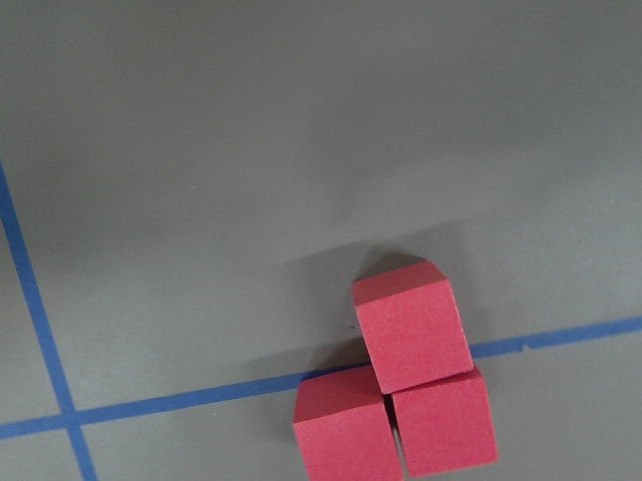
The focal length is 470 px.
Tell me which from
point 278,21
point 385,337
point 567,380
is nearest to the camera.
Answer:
point 385,337

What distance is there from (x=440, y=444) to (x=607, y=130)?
201 millimetres

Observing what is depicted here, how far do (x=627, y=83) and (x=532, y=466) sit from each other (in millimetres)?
241

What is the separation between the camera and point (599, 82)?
0.264m

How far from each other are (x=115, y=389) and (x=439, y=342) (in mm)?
211

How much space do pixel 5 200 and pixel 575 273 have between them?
349mm

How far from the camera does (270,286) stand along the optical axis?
11.46 inches

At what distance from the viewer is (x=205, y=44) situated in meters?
0.271

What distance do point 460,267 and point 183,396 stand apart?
0.641ft

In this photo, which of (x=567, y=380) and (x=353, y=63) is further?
(x=567, y=380)

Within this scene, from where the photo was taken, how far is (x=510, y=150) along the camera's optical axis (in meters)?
0.272

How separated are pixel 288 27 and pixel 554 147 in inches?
6.65

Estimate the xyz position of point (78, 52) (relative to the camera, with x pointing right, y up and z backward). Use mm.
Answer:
(-143, 113, -275)

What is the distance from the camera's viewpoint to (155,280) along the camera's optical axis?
0.294 m

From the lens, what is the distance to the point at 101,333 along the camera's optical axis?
11.82 inches

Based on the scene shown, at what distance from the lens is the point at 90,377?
0.305m

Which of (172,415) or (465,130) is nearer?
(465,130)

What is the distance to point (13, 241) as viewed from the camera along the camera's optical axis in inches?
11.37

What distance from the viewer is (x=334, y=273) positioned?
0.945ft

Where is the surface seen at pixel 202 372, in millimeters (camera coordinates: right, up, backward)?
(-77, -84, -301)

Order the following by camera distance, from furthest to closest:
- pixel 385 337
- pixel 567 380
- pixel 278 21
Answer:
pixel 567 380
pixel 278 21
pixel 385 337

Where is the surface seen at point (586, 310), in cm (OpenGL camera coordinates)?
(16.2, -4.1, -28.4)

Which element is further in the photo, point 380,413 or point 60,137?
point 60,137
